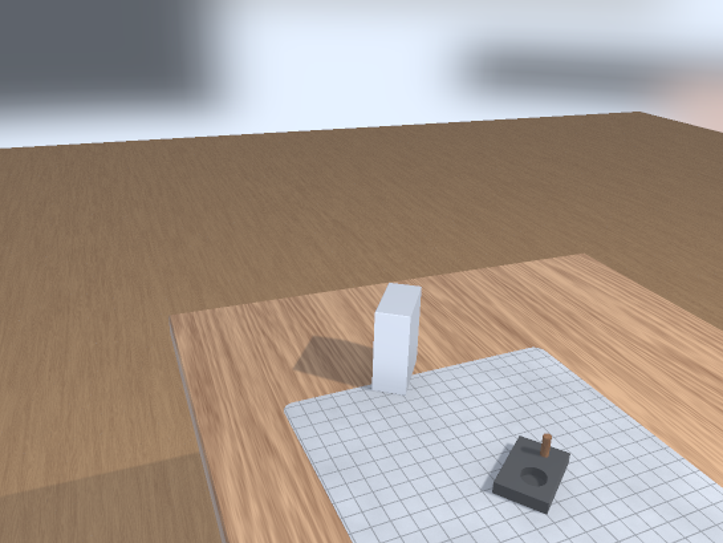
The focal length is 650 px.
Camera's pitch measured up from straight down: 66 deg
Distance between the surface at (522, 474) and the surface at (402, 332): 7 inches
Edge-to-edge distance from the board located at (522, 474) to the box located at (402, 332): 5 inches
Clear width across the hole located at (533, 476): 1 inch
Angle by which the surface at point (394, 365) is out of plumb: 0 deg
